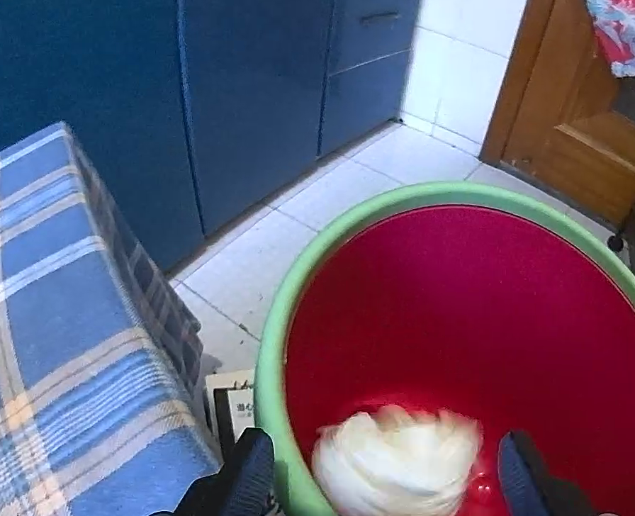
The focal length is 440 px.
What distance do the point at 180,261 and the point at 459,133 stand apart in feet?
2.95

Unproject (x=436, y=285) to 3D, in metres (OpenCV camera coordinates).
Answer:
(0.082, 0.019, 0.292)

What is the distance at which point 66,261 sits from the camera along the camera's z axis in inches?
7.45

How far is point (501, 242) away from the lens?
0.27 m

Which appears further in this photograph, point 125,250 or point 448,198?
point 125,250

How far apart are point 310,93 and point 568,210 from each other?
0.79 m

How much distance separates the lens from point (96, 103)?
56.2 cm

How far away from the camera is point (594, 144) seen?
3.228 ft

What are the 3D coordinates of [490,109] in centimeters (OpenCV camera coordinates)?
(48.3, -44.9, 115.5)

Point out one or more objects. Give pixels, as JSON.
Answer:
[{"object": "white crumpled wad", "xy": [400, 469]}, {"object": "blue checked cloth", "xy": [10, 299]}]

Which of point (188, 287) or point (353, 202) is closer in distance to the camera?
point (188, 287)

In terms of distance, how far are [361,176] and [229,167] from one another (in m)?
0.41

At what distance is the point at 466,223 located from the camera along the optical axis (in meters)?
0.26

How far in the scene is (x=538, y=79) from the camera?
3.262ft

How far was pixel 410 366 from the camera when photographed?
35.3cm

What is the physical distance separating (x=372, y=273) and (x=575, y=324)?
0.15 meters

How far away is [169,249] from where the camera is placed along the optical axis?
0.85 metres

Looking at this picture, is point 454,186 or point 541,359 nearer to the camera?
point 454,186
